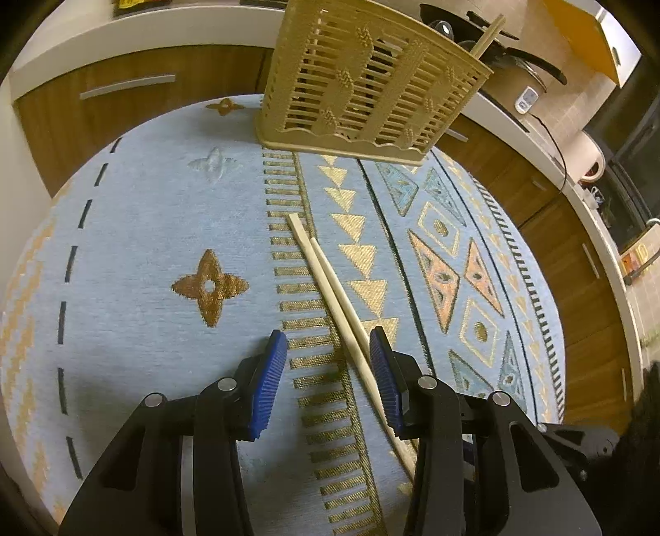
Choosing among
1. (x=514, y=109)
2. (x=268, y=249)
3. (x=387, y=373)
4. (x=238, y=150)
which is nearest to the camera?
(x=387, y=373)

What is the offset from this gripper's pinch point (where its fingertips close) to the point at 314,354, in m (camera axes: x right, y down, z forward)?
(-0.008, 0.008, 0.000)

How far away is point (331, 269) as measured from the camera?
0.157 metres

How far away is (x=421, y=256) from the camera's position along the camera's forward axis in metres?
0.190

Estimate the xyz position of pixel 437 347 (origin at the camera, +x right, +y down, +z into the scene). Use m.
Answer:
(0.074, 0.050, 0.157)

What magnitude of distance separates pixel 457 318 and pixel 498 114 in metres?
0.397

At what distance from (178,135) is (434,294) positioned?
0.826ft

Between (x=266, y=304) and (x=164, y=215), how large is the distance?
3.58 inches

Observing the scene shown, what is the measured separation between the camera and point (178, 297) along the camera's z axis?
119 millimetres

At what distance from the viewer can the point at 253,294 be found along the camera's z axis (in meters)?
0.135

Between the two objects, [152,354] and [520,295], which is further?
[520,295]

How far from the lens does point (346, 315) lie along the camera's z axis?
147 mm

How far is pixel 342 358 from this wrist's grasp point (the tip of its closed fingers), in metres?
0.014

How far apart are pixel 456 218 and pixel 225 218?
8.44 inches

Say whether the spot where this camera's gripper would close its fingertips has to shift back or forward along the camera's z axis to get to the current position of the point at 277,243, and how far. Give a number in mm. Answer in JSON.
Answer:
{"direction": "forward", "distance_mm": 24}

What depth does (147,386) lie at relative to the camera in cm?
9.3

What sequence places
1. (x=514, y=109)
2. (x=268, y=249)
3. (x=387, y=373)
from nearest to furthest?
(x=387, y=373), (x=268, y=249), (x=514, y=109)

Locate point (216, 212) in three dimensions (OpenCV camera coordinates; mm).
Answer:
(-73, -39, 149)

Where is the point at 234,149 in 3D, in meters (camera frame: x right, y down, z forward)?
(-0.078, -0.103, 0.180)

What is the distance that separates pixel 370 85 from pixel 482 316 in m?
0.208

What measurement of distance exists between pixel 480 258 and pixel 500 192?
1.709 ft

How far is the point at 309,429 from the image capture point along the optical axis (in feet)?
0.365

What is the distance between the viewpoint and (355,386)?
0.424 ft

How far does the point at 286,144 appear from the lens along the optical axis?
19.5 centimetres

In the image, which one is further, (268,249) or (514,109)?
(514,109)

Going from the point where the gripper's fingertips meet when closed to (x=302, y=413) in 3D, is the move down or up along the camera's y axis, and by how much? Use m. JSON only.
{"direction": "down", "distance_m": 0.036}

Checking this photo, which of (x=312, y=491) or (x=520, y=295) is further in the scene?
(x=520, y=295)
